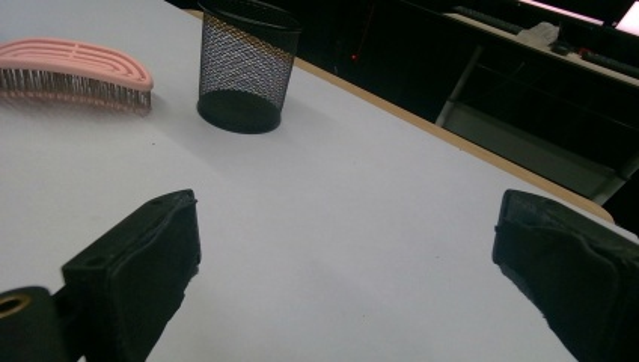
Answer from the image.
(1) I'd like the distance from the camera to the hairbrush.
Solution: 253 mm or so.
